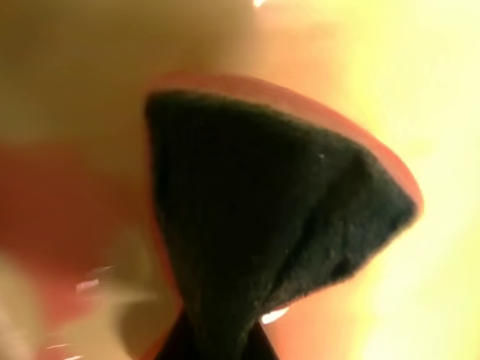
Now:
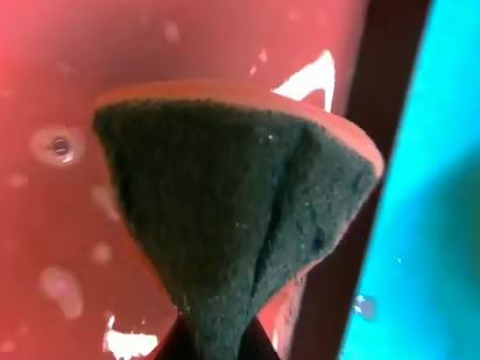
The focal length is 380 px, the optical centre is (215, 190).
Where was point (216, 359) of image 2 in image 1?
moved
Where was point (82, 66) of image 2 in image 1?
out of view
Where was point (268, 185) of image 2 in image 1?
moved
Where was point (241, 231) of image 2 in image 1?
moved
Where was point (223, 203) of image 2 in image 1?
moved
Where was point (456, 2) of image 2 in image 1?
out of view
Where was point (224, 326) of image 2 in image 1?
moved
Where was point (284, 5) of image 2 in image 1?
out of view
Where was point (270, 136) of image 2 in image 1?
moved
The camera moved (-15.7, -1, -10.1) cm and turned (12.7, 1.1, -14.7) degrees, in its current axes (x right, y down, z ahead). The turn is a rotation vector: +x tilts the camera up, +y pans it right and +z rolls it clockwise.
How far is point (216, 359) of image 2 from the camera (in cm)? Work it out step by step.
In image 1: it moved, so can't triangulate
Depth: about 7.3 cm
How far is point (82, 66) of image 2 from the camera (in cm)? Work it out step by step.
In image 1: out of view, so can't triangulate
Depth: about 16.0 cm
